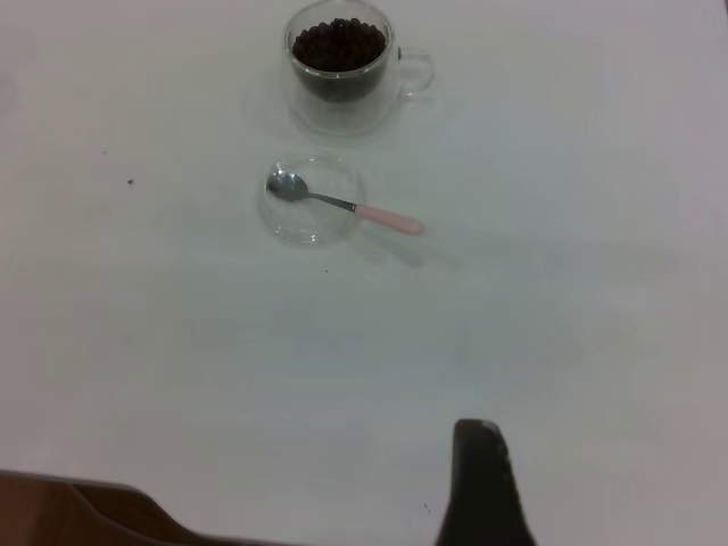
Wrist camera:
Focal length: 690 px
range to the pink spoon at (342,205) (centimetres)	55
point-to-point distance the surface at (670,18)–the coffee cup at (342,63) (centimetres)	32
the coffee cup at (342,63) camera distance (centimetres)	55
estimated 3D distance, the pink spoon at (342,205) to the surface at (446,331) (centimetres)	13
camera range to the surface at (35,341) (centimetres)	51
